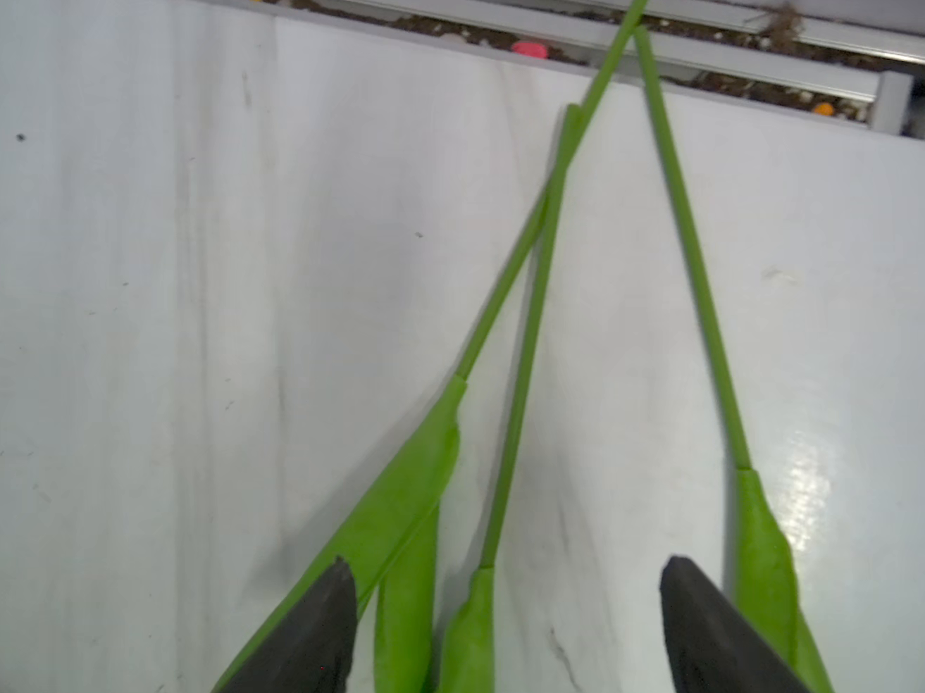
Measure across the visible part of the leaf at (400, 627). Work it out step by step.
True span ≈ 1.7 cm
Edge pixels: (376, 626), (432, 629)
Span in pixels = √((432 − 376)² + (629 − 626)²) = 56 px
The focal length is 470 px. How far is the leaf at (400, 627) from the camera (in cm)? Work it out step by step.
Distance from the camera = focal length × true span / span in pixels = 470 × 1.7 / 56 = 14.3 cm
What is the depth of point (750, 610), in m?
0.132
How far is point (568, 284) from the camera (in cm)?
16.4
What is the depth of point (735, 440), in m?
0.145
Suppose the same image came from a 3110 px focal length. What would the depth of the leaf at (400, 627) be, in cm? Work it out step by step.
Distance from the camera = focal length × true span / span in pixels = 3110 × 1.7 / 56 = 94.4 cm
